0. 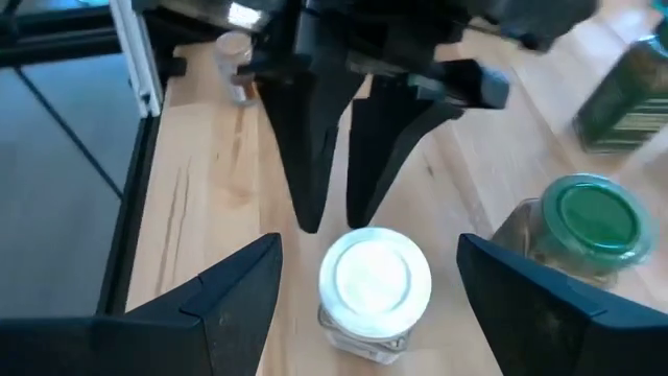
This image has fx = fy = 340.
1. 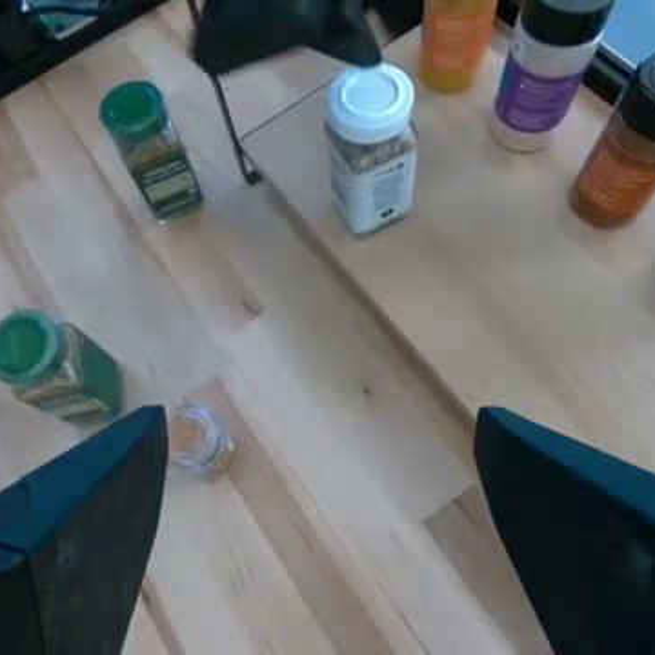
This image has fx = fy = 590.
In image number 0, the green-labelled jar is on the right.
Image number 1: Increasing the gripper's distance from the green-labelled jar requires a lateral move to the right.
